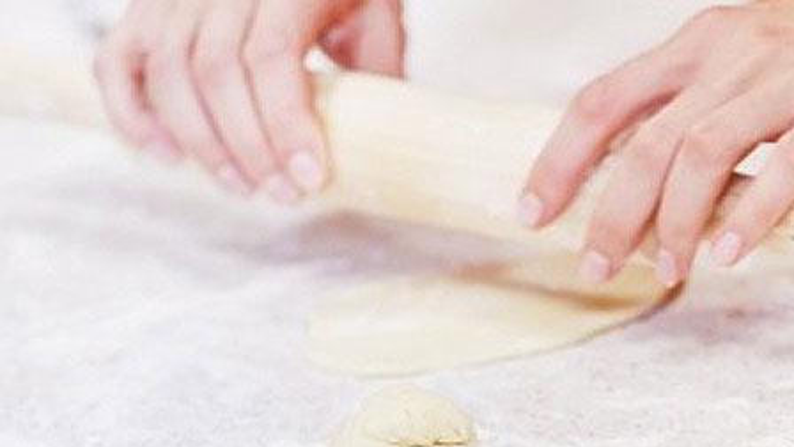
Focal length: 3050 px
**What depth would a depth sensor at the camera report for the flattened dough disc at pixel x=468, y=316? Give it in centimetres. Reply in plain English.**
Its depth is about 118.5 centimetres.

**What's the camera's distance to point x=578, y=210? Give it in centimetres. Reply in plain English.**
Its depth is about 113.5 centimetres.

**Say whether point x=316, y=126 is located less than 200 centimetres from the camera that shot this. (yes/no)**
Yes

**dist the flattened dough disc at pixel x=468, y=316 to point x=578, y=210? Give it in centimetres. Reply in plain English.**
7.5 centimetres or so.

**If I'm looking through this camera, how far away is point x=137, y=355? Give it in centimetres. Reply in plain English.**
About 117.0 centimetres.

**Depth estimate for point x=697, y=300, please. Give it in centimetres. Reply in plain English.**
The depth is 120.0 centimetres.

